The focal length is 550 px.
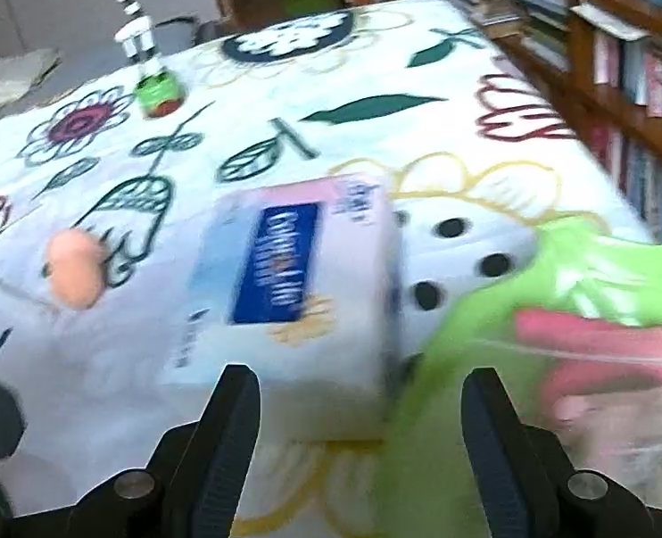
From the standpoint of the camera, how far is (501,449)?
0.090 meters

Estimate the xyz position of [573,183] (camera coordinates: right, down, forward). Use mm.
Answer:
(144, -50, 303)

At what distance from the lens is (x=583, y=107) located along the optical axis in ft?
4.045

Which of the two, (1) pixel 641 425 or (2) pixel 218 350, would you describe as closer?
(1) pixel 641 425

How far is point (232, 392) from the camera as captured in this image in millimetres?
110

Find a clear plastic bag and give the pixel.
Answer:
[649,408]

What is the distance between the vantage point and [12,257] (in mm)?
387

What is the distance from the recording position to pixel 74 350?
29.7 centimetres

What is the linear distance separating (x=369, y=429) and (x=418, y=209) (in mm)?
150

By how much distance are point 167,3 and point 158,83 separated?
132.97 inches

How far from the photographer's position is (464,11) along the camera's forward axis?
1544mm

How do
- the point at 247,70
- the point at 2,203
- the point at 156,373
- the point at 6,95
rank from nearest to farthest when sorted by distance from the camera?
the point at 156,373
the point at 2,203
the point at 247,70
the point at 6,95

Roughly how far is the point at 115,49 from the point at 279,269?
93.26 inches

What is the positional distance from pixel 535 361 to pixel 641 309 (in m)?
0.054

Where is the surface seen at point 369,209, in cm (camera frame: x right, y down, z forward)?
(1.8, -2.7, 25.1)

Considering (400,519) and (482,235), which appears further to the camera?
(482,235)

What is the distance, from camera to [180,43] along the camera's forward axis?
202.8cm

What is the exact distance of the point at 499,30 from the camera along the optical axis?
4.744 feet
